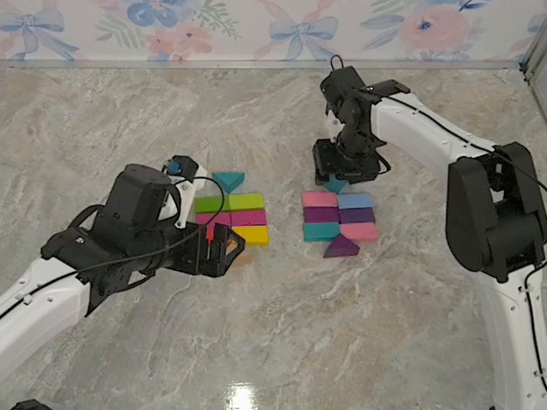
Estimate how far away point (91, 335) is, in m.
0.876
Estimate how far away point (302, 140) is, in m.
1.112
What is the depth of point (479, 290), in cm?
65.1
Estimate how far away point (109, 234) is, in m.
0.641
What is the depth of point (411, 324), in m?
0.888
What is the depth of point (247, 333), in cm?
87.6
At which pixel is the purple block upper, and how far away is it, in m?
(313, 214), 0.998 m
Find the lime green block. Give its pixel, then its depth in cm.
(240, 201), 101.1 cm
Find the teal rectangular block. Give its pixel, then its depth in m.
(312, 231), 0.987 m
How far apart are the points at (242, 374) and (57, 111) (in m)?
0.623
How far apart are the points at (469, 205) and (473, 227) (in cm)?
2.5
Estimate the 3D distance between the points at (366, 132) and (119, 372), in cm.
50.2
